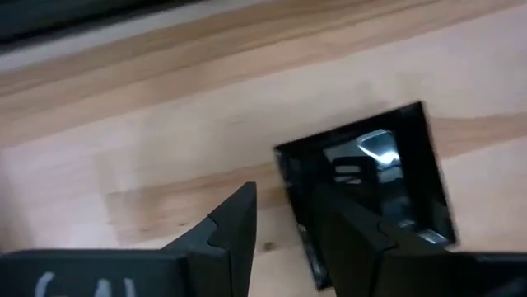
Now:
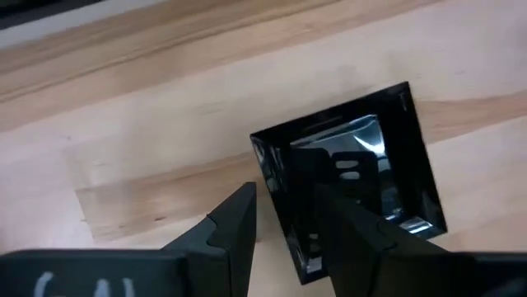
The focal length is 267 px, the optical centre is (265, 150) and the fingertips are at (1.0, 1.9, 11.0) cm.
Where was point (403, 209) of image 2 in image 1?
[415, 220]
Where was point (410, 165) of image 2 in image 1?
[424, 179]
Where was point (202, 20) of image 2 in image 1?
[227, 38]
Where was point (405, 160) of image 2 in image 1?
[418, 173]
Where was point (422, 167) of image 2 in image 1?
[433, 180]
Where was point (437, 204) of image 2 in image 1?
[450, 216]
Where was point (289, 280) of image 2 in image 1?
[305, 285]
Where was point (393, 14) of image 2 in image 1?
[407, 36]
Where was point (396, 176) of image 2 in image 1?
[409, 189]
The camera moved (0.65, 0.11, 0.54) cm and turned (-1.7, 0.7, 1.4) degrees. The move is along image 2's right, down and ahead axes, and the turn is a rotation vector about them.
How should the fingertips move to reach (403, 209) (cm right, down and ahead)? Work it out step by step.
Match in image 1: (415, 220)
Lens distortion: small
Corrected for the turn = (415, 220) rotated by (1.7, -0.7, -1.4) degrees = (411, 208)
Shift in x = 411 - 403 = 8 px, too small to triangulate
Depth ≈ 10.4 cm
Right of the camera = (x - centre x) * depth / focal length = (403 - 265) * 10.4 / 267 = 5.4 cm
Down from the camera = (y - centre y) * depth / focal length = (209 - 150) * 10.4 / 267 = 2.3 cm
Offset = (right, down, depth) - fingertips = (5.4, 2.3, 10.4) - (1.0, 1.9, 11.0) = (4.4, 0.4, -0.6) cm
Would closing now pinch that exact spot? maybe
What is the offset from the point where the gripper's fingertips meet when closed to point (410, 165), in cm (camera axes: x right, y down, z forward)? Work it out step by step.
Match in image 1: (424, 179)
Lens distortion: small
Corrected for the turn = (424, 179) rotated by (1.7, -0.7, -1.4) degrees = (420, 167)
Shift in x = 420 - 410 = 10 px
Pixels from centre = 420 - 265 = 155 px
Depth = (focal length * move right - pixels from centre * move ahead) / shift = (267 * 0.65 - 155 * 0.54) / 10 = (173.55 - 83.7) / 10 = 89.85 / 10 = 9.0 cm
Right of the camera = (x - centre x) * depth / focal length = (410 - 265) * 9.0 / 267 = 4.9 cm
Down from the camera = (y - centre y) * depth / focal length = (165 - 150) * 9.0 / 267 = 0.5 cm
Offset = (right, down, depth) - fingertips = (4.9, 0.5, 9.0) - (1.0, 1.9, 11.0) = (3.9, -1.4, -2.0) cm
Would closing now pinch that exact spot? no
